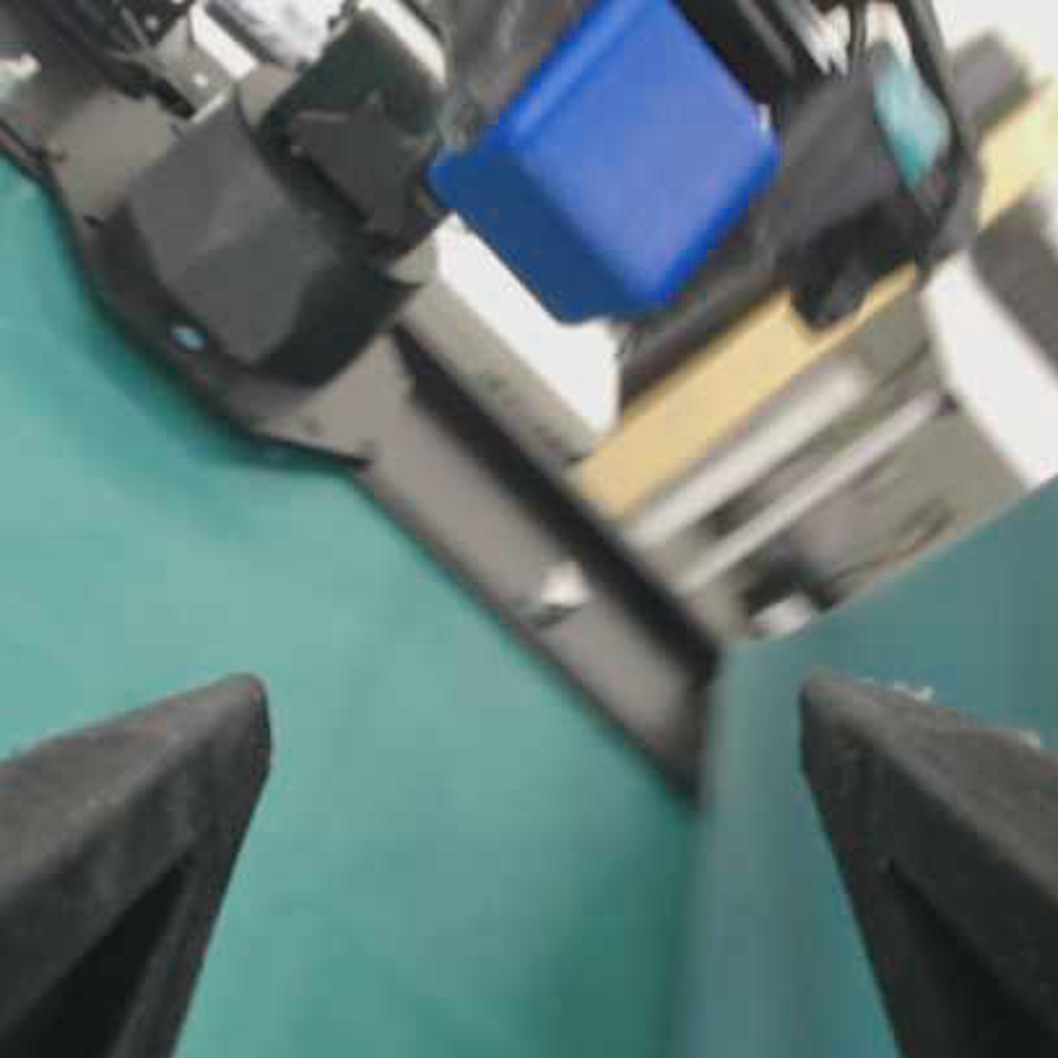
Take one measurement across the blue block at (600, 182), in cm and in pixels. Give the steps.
Real size ≈ 4.9 cm
Edges: (516, 269), (722, 59)
Size in pixels = √((722 - 516)² + (269 - 59)²) = 294 px
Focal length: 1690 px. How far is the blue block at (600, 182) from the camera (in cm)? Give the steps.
Distance = focal length · real size / size in pixels = 1690 · 4.9 / 294 = 28.2 cm
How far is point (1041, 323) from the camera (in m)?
1.933
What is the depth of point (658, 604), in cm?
91.5
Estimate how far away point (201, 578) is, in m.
0.639
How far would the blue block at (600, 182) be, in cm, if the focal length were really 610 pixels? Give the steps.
Distance = focal length · real size / size in pixels = 610 · 4.9 / 294 = 10.2 cm
